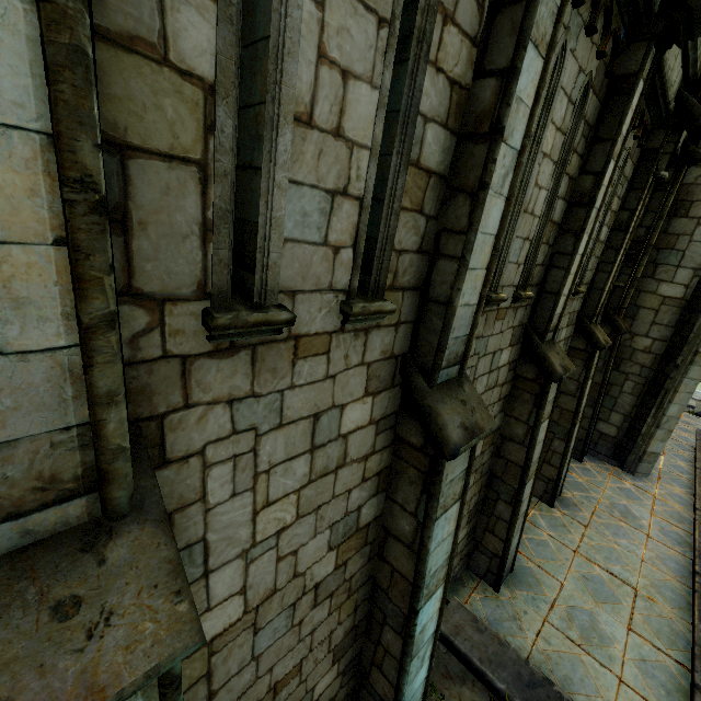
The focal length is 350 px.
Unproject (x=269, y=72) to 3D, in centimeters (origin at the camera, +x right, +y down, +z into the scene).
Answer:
(-37, -127, 160)

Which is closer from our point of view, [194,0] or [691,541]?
[194,0]

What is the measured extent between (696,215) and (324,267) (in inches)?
484

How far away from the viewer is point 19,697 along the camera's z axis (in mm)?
1093

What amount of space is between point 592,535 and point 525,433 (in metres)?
4.78

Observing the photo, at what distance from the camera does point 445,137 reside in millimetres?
2568

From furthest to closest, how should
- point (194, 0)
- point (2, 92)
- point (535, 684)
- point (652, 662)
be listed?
point (652, 662), point (535, 684), point (194, 0), point (2, 92)

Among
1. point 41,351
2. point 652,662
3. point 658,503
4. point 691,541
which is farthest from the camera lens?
point 658,503

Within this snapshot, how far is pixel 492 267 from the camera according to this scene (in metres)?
3.16

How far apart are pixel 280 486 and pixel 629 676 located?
7073 mm

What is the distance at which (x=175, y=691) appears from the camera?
1568 millimetres

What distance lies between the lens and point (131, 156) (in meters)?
1.33

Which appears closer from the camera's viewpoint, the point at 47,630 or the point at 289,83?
the point at 47,630

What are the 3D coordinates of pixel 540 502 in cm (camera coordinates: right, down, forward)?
(491, 392, 906)

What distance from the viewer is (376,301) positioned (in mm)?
2582

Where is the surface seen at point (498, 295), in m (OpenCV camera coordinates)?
(1.74, -0.65, 4.11)

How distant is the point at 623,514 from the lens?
359 inches

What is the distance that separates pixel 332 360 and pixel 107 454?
4.85 feet

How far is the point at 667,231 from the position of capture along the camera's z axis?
32.3 feet

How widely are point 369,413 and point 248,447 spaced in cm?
118

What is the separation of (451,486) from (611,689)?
5.10 m

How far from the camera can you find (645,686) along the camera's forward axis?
5414 mm

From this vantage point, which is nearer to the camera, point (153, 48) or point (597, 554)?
point (153, 48)
